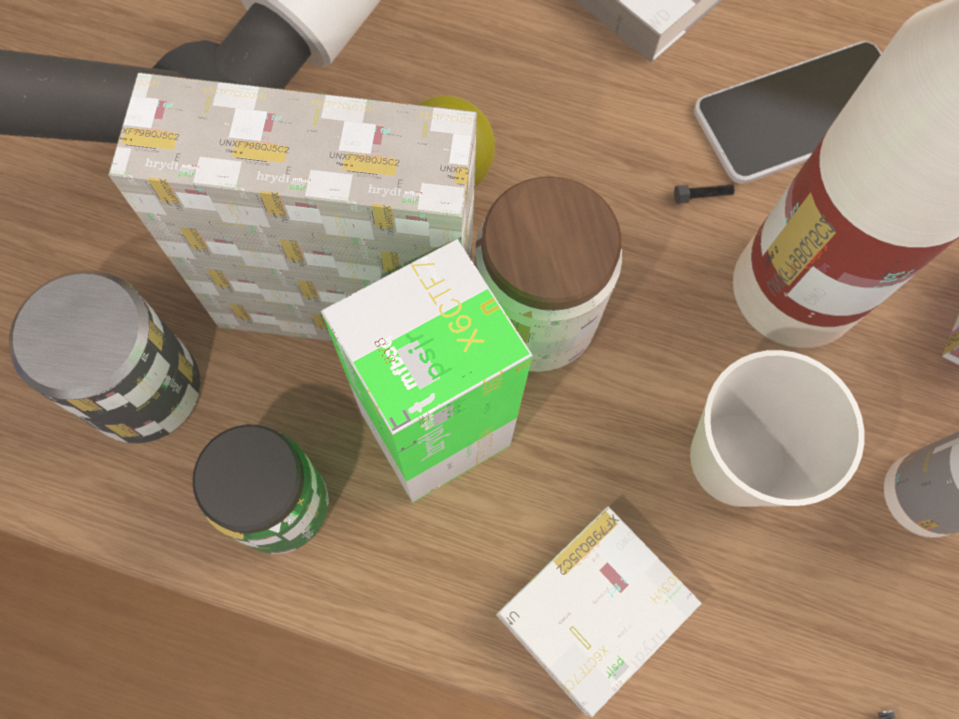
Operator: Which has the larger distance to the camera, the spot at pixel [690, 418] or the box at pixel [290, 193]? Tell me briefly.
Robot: The spot at pixel [690, 418] lies farther out.
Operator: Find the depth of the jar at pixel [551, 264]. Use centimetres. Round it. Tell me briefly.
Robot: It's 48 centimeters away.
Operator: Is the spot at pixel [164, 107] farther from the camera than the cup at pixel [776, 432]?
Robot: no
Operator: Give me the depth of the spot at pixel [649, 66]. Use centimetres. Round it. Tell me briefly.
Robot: It's 67 centimeters away.
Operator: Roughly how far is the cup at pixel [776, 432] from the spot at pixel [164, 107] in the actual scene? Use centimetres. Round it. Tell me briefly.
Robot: Somewhere around 41 centimeters.
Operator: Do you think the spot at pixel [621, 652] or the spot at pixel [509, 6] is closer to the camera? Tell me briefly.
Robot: The spot at pixel [621, 652] is closest.
